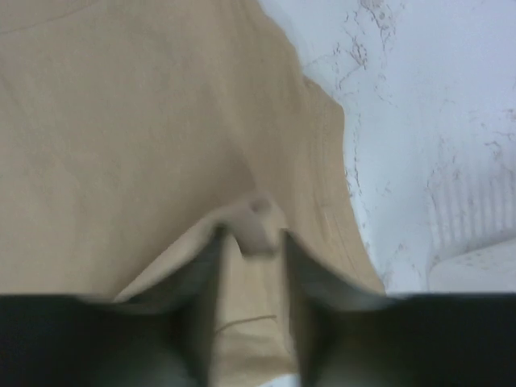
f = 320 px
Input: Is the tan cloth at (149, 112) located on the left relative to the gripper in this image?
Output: yes
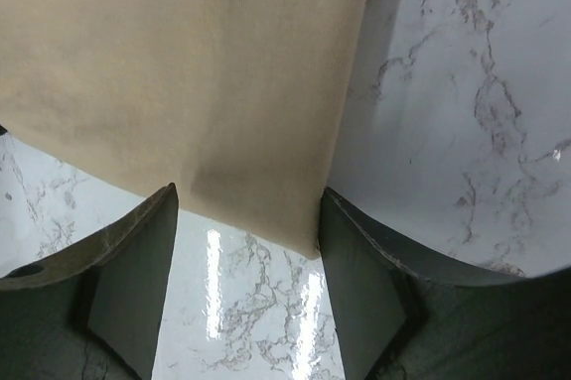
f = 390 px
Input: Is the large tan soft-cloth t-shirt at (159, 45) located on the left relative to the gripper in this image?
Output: yes
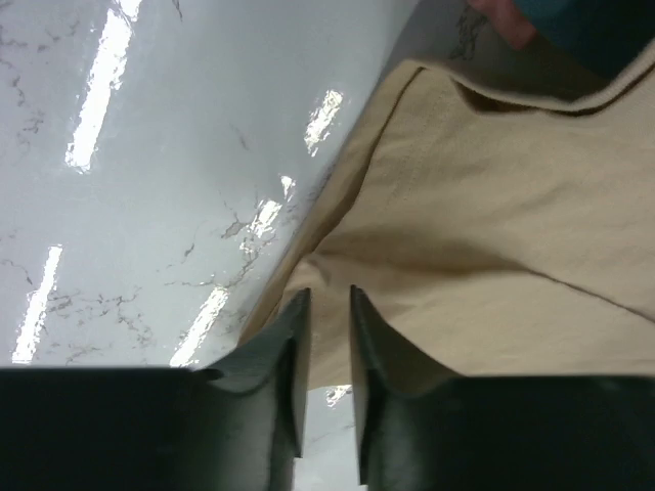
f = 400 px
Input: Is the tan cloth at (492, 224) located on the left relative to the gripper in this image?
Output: no
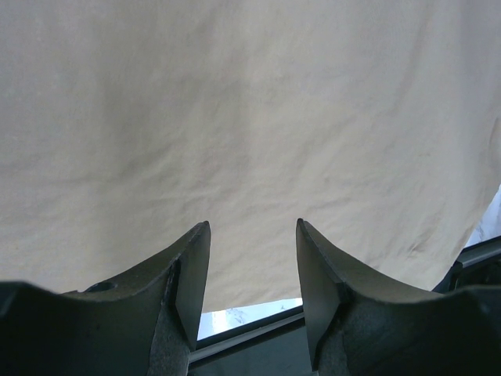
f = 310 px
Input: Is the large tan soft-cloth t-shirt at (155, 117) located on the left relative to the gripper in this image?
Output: yes
